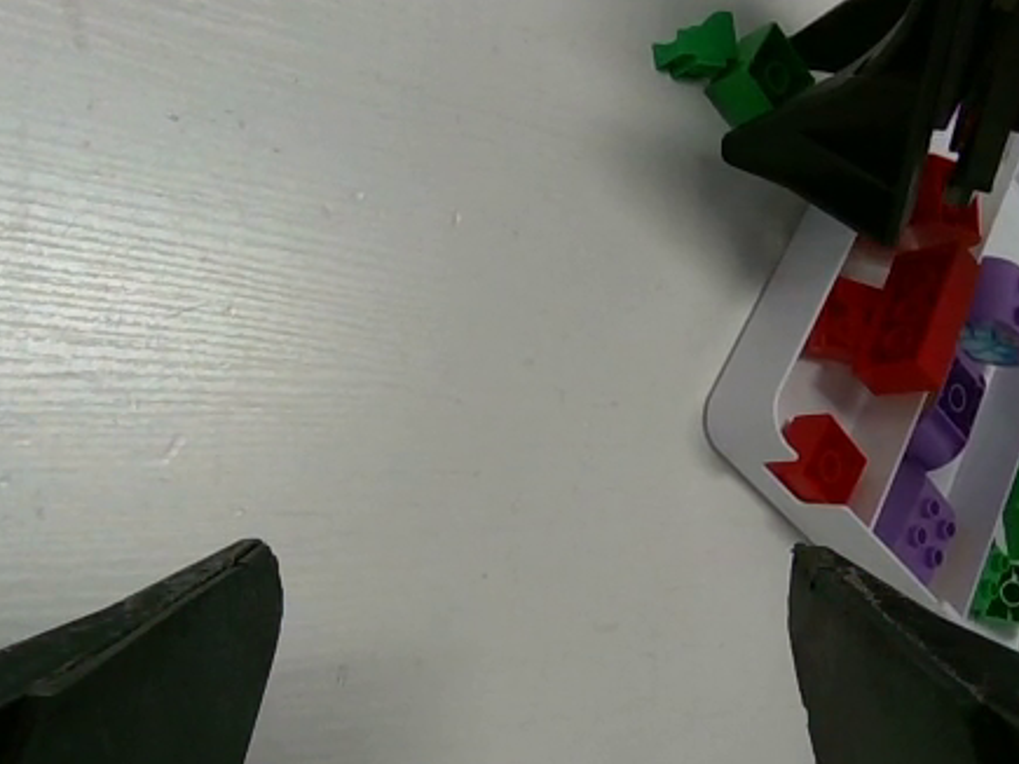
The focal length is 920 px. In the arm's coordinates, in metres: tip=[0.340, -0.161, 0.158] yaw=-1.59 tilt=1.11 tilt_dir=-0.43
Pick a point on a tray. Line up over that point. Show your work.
Tray: pixel (746, 397)
Going straight down, the gripper lands at: (238, 551)
Gap right in the image ≈ 0.185 m
Gap up in the image ≈ 0.058 m
Image right, in the arm's axes = (cos(yaw), sin(yaw)) = (cos(-1.59), sin(-1.59)) = (-0.019, -1.000)
Image up, in the arm's axes = (-sin(yaw), cos(yaw)) = (1.000, -0.019)
Move = gap right × image right + gap up × image up = 0.185 × (-0.019, -1.000) + 0.058 × (1.000, -0.019) = (0.054, -0.186) m
Target = tip + move = (0.340, -0.161) + (0.054, -0.186) = (0.394, -0.347) m
Length of the move = √(0.054² + (-0.186)²) = 0.194 m
Lined up already (within 0.02 m)? 0.194 ≥ 0.02, so no
